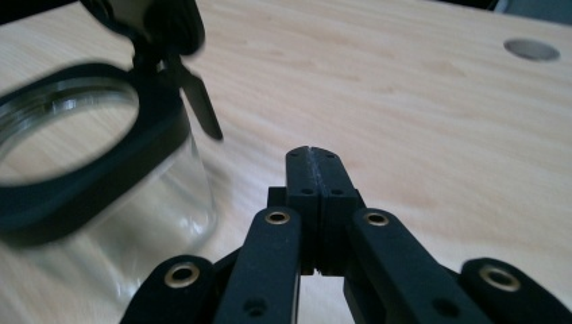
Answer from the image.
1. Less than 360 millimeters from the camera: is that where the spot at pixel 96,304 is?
yes
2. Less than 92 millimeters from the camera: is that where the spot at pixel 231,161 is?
no
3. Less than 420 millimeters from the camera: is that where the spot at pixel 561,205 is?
yes
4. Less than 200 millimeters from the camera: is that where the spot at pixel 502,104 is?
no
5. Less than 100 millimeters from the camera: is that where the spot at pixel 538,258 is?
no
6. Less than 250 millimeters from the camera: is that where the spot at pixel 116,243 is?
yes
